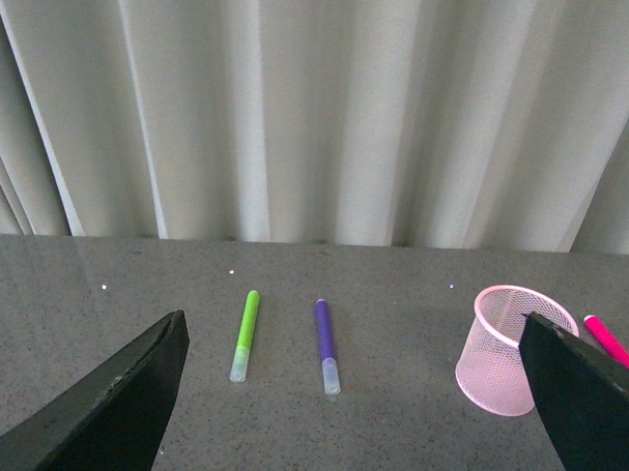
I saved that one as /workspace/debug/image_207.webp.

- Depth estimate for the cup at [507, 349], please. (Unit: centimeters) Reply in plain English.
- Depth: 35.6 centimetres.
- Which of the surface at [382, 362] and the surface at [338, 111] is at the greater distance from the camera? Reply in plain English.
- The more distant is the surface at [338, 111].
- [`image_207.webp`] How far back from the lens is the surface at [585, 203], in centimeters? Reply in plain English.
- 62.0 centimetres.
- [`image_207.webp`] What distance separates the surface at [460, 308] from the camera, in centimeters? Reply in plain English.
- Its depth is about 53.4 centimetres.
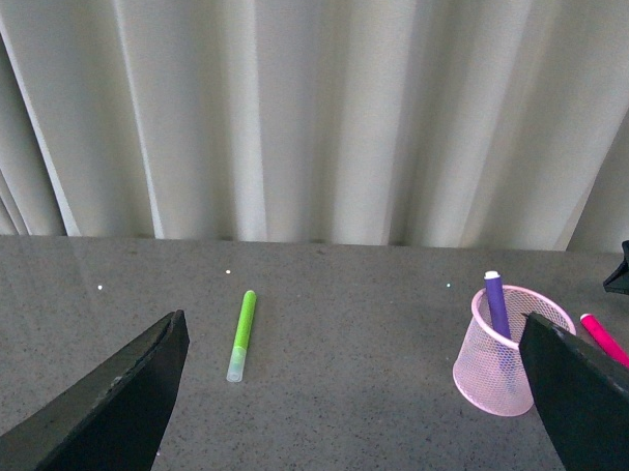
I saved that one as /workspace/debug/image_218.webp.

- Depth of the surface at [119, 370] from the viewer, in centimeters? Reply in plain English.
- Close to 7.5 centimetres.
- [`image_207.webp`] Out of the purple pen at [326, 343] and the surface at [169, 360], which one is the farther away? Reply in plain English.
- The purple pen at [326, 343] is the more distant one.
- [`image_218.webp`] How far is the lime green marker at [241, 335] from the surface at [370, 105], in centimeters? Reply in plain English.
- Close to 33.2 centimetres.
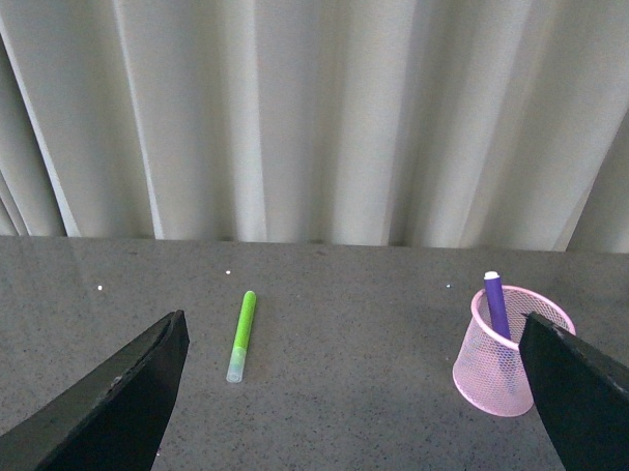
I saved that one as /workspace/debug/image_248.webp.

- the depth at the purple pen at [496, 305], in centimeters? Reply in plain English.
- It's 39.4 centimetres away.
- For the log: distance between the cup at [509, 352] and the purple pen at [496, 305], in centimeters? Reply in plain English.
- About 5.4 centimetres, straight-line.
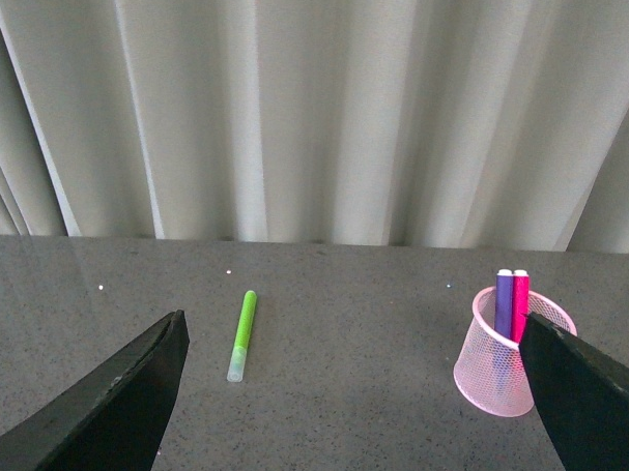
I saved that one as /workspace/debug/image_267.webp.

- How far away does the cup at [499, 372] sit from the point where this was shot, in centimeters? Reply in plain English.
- 37.1 centimetres, roughly.
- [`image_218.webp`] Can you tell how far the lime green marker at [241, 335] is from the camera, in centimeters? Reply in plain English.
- Its depth is about 45.8 centimetres.
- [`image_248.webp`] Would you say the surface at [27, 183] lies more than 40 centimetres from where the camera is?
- yes
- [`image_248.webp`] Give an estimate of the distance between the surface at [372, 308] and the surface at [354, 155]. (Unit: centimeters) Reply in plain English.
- It comes to 21.5 centimetres.
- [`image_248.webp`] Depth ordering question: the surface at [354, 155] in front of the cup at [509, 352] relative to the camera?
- no
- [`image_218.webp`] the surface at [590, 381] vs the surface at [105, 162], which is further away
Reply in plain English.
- The more distant is the surface at [105, 162].
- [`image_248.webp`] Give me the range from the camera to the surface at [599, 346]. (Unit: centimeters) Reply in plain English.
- Maybe 48.8 centimetres.
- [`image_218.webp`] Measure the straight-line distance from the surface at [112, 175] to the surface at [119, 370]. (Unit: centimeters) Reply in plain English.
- Around 61.5 centimetres, point to point.
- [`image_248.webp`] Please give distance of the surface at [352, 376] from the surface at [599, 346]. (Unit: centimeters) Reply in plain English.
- I'd say 30.6 centimetres.
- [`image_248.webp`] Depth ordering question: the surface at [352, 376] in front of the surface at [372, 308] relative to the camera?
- yes
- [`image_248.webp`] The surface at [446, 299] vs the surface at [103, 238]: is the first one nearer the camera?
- yes
